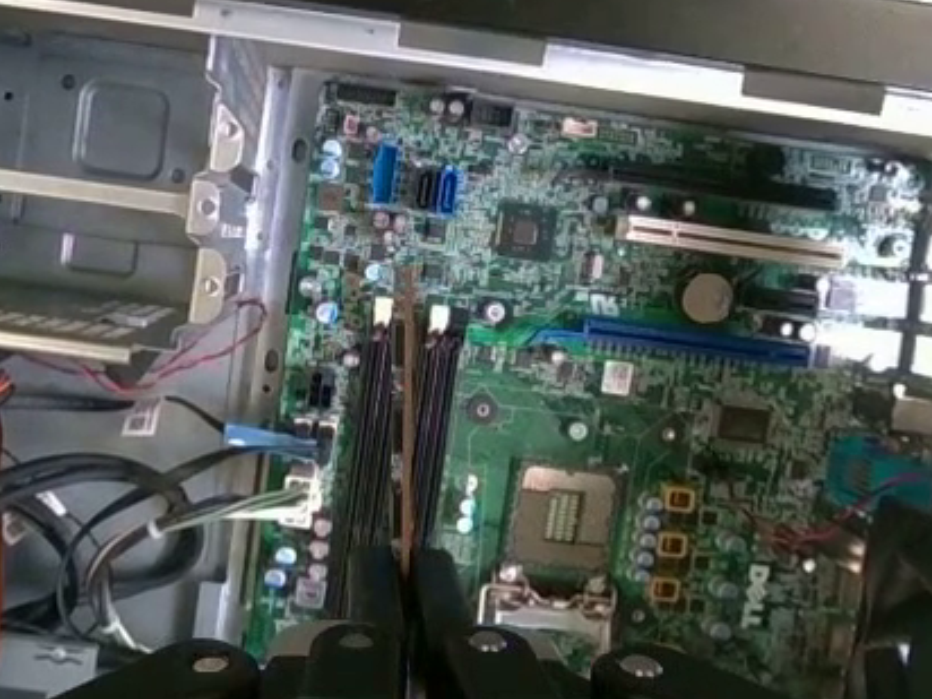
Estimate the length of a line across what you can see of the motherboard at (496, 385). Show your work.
Actual span ≈ 24.0 cm
Edge pixels: (285, 365), (886, 422)
Apparent span = sqrt((886 - 285)^2 + (422 - 365)^2) = 604 px
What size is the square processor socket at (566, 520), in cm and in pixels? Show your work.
Actual span ≈ 4.1 cm
Edge pixels: (511, 512), (612, 528)
Apparent span = sqrt((612 - 511)^2 + (528 - 512)^2) = 102 px
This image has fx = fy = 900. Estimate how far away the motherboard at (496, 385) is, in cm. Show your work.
Depth = focal length * actual span / apparent span = 900 * 24.0 / 604 = 35.8 cm
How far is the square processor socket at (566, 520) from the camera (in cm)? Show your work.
Depth = focal length * actual span / apparent span = 900 * 4.1 / 102 = 36.2 cm
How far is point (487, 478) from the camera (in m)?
0.354
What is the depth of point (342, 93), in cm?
34.0
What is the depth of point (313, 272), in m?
0.346
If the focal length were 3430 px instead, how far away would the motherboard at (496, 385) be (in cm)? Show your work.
Depth = focal length * actual span / apparent span = 3430 * 24.0 / 604 = 136.3 cm
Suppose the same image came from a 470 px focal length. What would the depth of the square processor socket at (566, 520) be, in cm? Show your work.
Depth = focal length * actual span / apparent span = 470 * 4.1 / 102 = 18.9 cm
